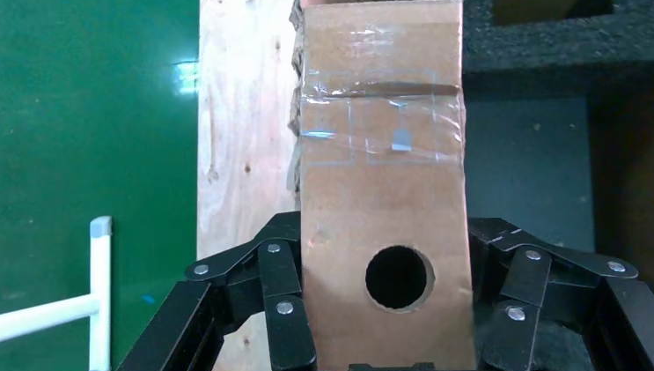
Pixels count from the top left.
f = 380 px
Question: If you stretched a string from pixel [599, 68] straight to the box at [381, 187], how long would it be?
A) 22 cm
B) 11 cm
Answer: A)

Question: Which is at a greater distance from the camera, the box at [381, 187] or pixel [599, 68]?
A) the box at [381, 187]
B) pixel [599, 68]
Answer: B)

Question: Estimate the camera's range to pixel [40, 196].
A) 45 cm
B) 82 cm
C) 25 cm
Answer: B)

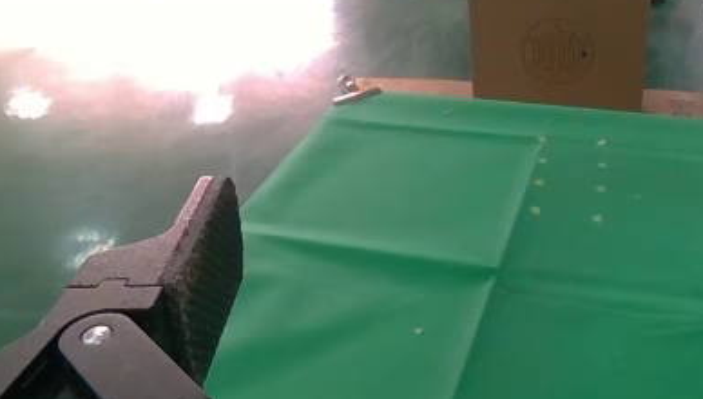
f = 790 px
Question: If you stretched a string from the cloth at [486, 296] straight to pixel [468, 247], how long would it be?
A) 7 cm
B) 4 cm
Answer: A)

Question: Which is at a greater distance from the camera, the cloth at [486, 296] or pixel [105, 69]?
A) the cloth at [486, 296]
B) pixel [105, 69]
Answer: B)

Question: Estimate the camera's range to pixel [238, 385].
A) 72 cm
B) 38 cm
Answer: A)

